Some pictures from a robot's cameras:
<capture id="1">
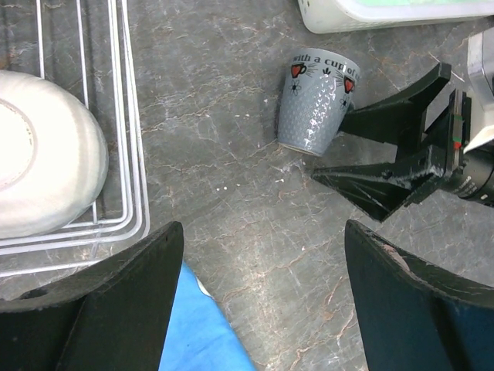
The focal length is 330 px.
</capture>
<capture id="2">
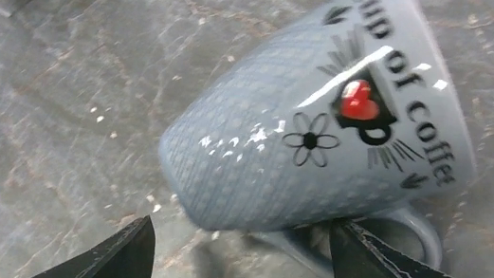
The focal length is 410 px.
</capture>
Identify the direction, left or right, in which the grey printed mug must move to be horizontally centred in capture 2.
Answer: left
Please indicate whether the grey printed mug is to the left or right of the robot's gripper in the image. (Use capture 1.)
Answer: right
